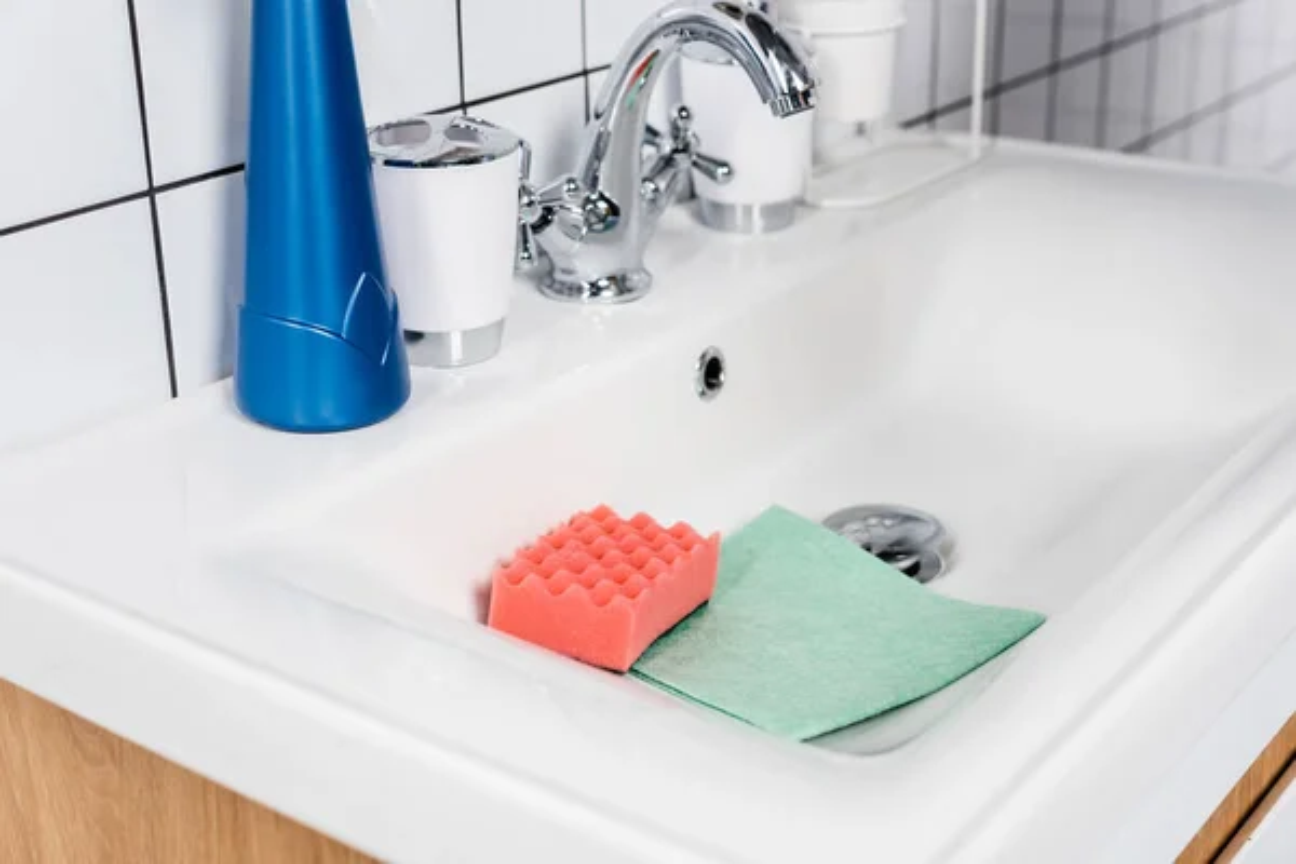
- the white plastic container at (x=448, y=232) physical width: 2.2 in
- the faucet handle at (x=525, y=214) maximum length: 2.3 in
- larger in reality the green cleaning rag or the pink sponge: the green cleaning rag
